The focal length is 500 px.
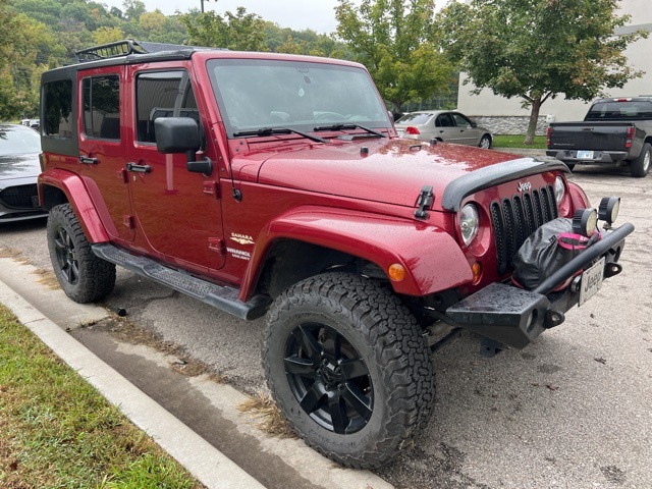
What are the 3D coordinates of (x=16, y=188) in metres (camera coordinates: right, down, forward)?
(-4.40, -0.79, 7.07)

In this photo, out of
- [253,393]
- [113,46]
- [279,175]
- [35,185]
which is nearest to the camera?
[279,175]

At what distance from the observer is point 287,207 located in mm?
2520

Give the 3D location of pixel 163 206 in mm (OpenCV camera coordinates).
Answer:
(-1084, -255, 3316)

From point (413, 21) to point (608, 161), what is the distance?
41.8ft

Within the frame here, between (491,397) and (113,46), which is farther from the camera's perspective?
(113,46)

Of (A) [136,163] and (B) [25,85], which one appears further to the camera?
(B) [25,85]

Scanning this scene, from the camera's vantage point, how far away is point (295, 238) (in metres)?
2.35

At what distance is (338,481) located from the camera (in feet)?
7.50

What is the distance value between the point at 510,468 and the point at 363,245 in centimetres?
132

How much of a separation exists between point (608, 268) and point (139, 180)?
3.01 meters

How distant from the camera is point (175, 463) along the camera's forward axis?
7.45 ft

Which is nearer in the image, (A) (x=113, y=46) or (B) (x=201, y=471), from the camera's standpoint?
(B) (x=201, y=471)

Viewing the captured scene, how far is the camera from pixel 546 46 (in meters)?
15.1

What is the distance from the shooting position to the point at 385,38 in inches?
820

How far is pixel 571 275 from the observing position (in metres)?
2.14

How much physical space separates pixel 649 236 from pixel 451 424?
509 cm

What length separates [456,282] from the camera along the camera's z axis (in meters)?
1.98

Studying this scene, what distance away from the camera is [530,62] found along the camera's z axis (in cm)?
1555

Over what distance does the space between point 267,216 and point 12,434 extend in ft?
5.40

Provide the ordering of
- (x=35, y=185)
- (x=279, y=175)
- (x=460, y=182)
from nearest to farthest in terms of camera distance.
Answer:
(x=460, y=182), (x=279, y=175), (x=35, y=185)

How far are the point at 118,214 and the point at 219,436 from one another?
202 cm

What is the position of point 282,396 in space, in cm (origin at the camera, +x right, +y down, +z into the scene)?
(-22, 78, 254)
